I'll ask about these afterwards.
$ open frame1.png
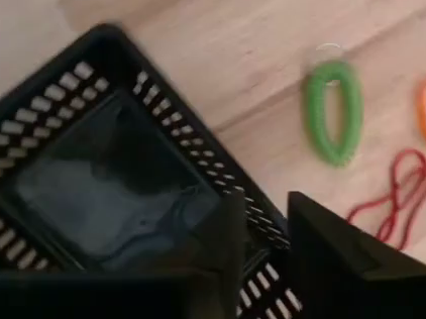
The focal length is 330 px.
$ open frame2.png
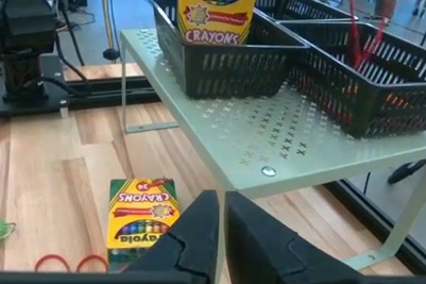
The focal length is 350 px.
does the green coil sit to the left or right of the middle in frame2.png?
left
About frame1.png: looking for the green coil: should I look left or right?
right
